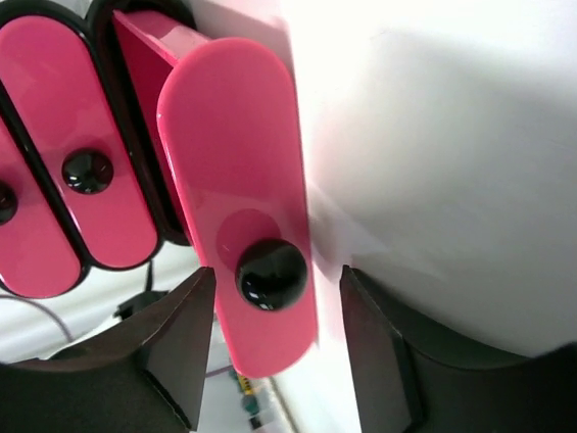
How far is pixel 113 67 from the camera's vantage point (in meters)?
0.25

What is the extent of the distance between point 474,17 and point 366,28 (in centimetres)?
3.2

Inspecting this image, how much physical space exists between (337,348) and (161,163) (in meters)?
0.18

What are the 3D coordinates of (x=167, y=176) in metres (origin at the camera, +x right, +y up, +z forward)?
(-0.089, 0.030, 0.295)

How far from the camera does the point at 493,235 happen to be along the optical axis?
7.6 centimetres

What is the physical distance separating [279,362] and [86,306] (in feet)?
3.13

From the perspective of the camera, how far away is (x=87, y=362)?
0.209 ft

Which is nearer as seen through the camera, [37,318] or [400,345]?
[400,345]

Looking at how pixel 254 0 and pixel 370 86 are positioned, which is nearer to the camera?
pixel 370 86

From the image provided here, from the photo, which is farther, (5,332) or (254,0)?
(5,332)

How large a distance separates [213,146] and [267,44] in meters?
0.05

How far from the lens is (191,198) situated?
0.14m

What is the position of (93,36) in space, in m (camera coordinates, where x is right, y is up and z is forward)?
(-0.115, 0.107, 0.234)

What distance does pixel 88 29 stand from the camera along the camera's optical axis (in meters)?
0.23

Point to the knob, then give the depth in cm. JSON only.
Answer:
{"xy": [271, 272], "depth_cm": 15.0}

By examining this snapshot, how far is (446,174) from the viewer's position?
8.3cm

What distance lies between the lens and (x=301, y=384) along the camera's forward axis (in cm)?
33.0

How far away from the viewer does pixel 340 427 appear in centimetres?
24.8
